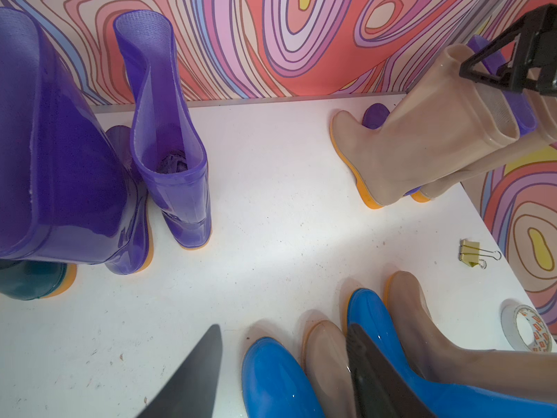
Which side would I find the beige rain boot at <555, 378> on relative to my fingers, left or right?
Right.
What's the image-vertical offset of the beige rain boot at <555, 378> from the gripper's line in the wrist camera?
15.0 centimeters down.
